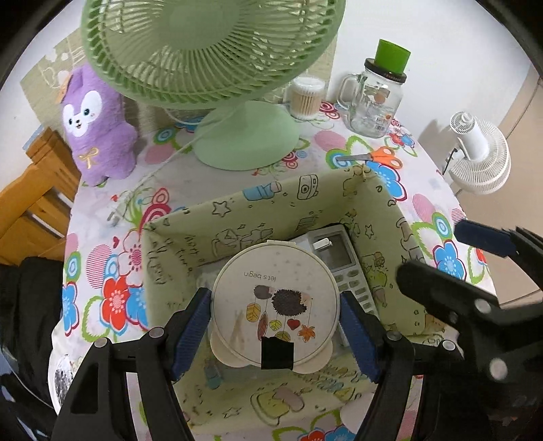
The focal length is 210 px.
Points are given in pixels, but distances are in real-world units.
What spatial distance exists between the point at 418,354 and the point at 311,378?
0.320ft

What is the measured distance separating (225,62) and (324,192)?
13.2 centimetres

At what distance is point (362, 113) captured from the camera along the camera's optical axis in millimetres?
285

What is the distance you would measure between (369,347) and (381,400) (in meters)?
0.029

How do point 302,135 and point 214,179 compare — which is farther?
point 302,135

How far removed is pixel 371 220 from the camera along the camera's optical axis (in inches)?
6.79

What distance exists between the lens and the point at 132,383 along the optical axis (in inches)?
6.16

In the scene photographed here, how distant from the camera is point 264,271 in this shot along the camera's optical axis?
11.7cm

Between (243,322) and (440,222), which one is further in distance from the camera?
(440,222)

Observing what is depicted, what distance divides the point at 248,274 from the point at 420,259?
0.404ft

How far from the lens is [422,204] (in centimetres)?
26.8

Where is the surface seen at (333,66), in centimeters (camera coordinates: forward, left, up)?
(30.3, -12.1, 34.5)

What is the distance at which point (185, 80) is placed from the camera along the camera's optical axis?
120mm

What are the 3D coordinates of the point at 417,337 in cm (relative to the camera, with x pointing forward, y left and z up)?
(11.8, -11.0, -7.7)

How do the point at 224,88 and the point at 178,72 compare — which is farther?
the point at 224,88

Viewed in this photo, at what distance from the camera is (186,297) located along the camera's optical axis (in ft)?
0.529

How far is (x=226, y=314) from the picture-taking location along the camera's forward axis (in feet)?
0.356
